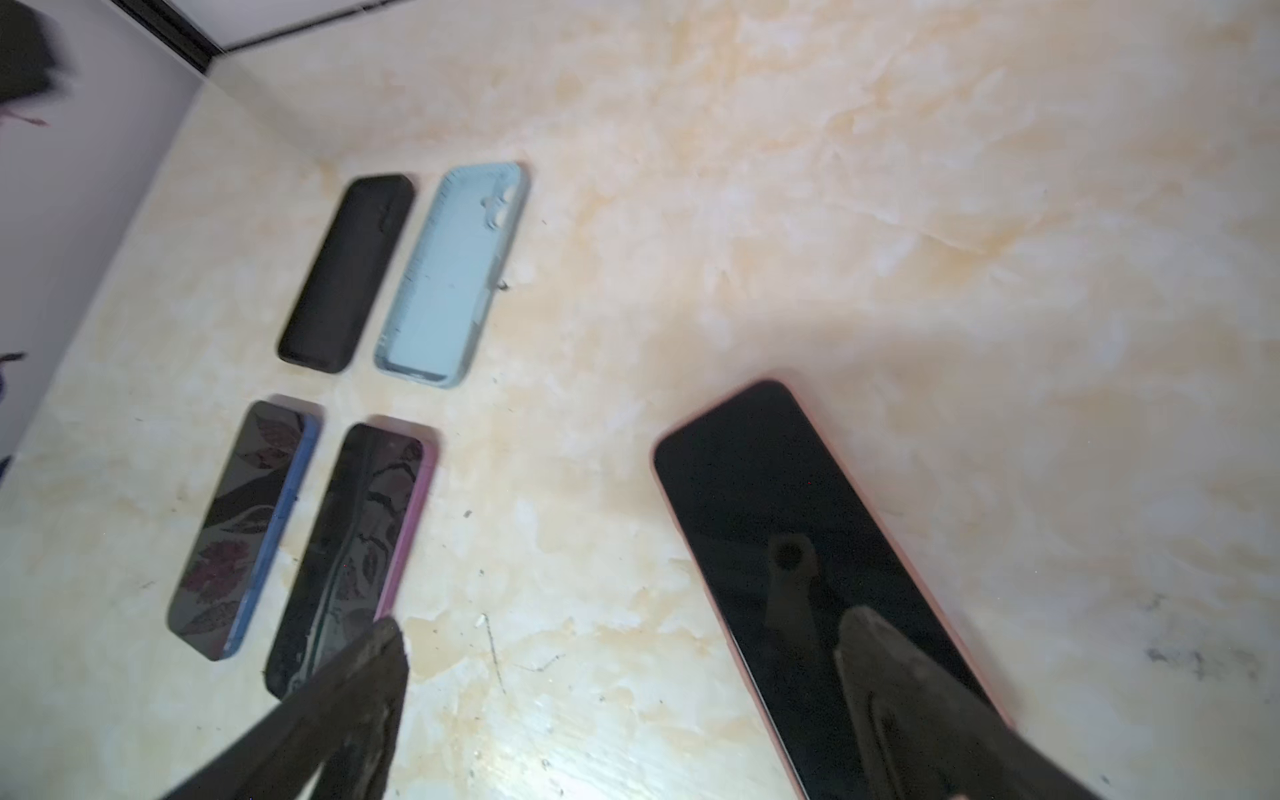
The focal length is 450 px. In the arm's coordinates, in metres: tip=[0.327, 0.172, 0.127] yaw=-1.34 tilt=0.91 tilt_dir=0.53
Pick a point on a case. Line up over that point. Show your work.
Case: pixel (437, 315)
Spot straight below the gripper: (709, 603)
Offset right in the picture ≈ -0.167 m
Offset up in the picture ≈ 0.163 m
Picture right, in the arm's axes = (cos(yaw), sin(yaw)) = (cos(-1.34), sin(-1.34)) = (0.229, -0.973)
Picture up, in the arm's axes = (-sin(yaw), cos(yaw)) = (0.973, 0.229)
Move = offset right × picture right + offset up × picture up = -0.167 × (0.229, -0.973) + 0.163 × (0.973, 0.229) = (0.120, 0.200) m
New position = tip + move = (0.327, 0.172) + (0.120, 0.200) = (0.447, 0.372) m
Length of the move = √(0.120² + 0.200²) = 0.233 m
Lined up before the move (within 0.02 m)? 0.233 ≥ 0.02, so no
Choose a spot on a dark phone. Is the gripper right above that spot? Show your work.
Dark phone: pixel (340, 290)
Spot straight below the gripper: (709, 603)
Offset right in the picture ≈ -0.258 m
Offset up in the picture ≈ 0.198 m
Picture right, in the arm's axes = (cos(yaw), sin(yaw)) = (cos(-1.34), sin(-1.34)) = (0.229, -0.973)
Picture up, in the arm's axes = (-sin(yaw), cos(yaw)) = (0.973, 0.229)
Move = offset right × picture right + offset up × picture up = -0.258 × (0.229, -0.973) + 0.198 × (0.973, 0.229) = (0.134, 0.296) m
New position = tip + move = (0.327, 0.172) + (0.134, 0.296) = (0.461, 0.468) m
Length of the move = √(0.134² + 0.296²) = 0.325 m
Lined up (within 0.02 m)? 0.325 ≥ 0.02, so no
